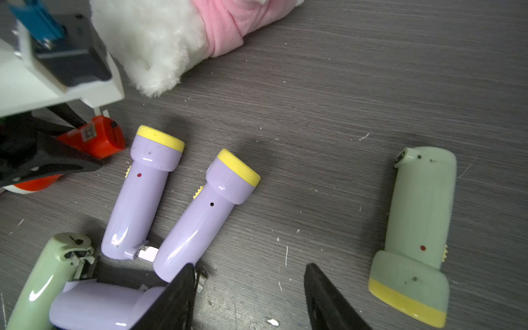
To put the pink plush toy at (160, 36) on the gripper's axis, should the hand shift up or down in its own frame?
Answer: Up
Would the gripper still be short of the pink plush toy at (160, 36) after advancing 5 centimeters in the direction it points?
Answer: Yes
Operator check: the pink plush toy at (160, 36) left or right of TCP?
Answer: left
